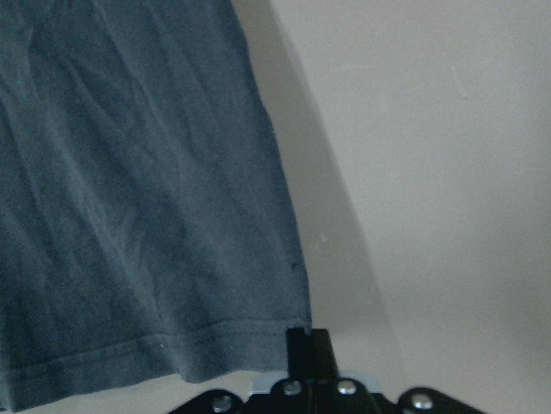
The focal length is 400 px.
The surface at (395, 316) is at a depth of 19.3 centimeters.
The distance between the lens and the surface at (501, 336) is 18.7 centimeters.
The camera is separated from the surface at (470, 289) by 18.8 centimeters.
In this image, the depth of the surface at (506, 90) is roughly 18.2 centimeters.
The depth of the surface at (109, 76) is 20.0 centimeters.
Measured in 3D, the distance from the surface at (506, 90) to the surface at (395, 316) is 11.6 centimeters.
